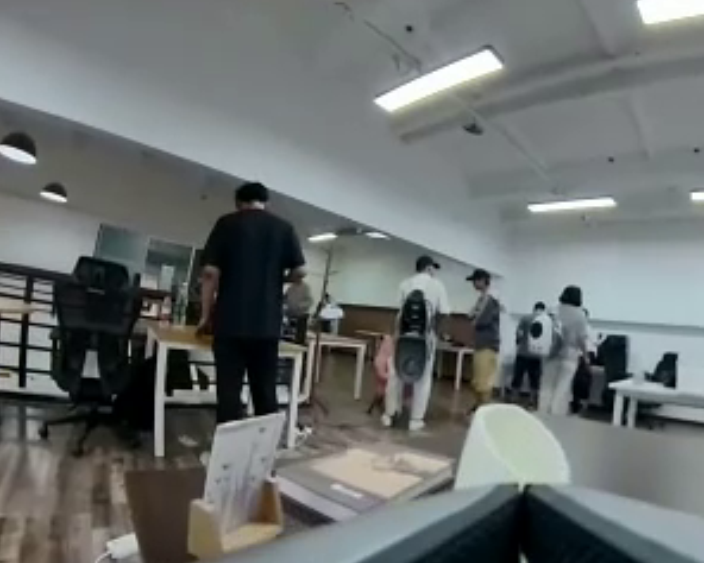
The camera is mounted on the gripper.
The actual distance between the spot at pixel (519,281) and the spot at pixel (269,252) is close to 4.37 m.
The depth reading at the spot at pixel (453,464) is 0.54 m.
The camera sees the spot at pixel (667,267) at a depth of 3.50 m.
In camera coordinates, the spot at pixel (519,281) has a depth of 5.33 m.
